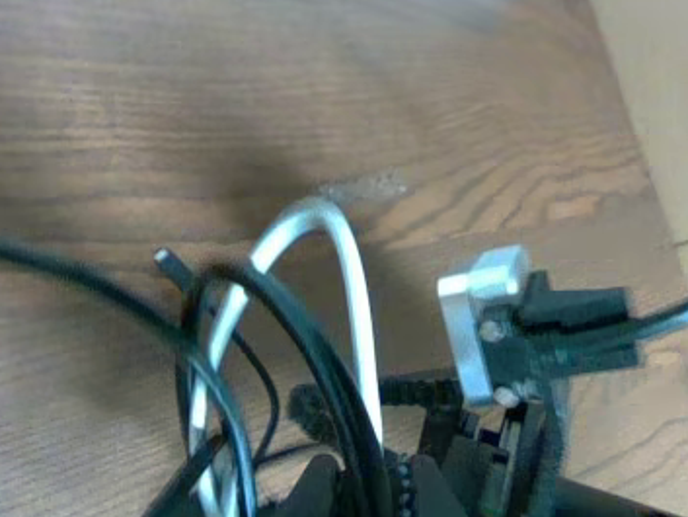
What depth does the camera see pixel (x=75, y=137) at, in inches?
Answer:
12.8 inches
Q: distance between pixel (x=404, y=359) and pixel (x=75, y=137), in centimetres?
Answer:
24.1 centimetres
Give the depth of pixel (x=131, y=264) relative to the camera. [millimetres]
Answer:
325 millimetres
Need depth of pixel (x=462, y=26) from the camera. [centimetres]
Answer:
59.3 centimetres
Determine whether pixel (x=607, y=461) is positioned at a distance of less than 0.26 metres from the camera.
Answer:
no
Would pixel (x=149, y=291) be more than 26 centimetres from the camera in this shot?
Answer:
yes
